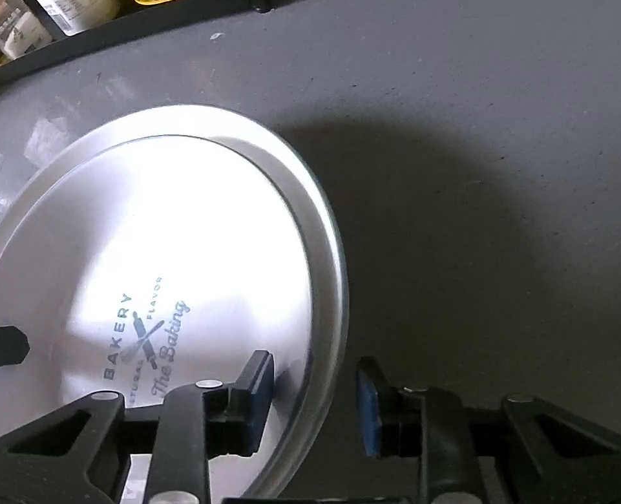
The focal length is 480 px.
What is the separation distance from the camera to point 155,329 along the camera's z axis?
0.19 m

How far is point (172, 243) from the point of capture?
19.4 centimetres

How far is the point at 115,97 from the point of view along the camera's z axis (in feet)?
0.99

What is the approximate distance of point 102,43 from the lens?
12.76 inches

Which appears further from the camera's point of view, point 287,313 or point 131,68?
point 131,68

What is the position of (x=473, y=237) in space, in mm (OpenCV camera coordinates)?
(69, -6, 195)

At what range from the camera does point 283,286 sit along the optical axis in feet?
0.53

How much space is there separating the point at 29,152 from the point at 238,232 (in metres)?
0.24

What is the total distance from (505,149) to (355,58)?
100 millimetres

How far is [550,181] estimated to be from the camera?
0.19m

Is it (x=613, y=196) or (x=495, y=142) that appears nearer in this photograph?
(x=613, y=196)

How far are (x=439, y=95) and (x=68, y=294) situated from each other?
0.20 metres

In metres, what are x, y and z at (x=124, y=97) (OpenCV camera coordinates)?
(-0.128, -0.105, 0.297)

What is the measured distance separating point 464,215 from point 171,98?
0.630 ft

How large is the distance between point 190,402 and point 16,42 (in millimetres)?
391

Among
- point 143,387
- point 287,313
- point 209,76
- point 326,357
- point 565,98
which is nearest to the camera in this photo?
point 326,357

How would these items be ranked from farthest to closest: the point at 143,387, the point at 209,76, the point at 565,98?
the point at 209,76
the point at 565,98
the point at 143,387

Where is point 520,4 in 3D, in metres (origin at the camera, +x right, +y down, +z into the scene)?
(0.124, -0.146, 0.235)

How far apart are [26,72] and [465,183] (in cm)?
38.0

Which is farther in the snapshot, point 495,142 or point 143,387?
point 495,142

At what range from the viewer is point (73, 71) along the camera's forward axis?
1.094 feet

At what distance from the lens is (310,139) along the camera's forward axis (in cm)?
23.8

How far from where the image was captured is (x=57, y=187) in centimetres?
19.7
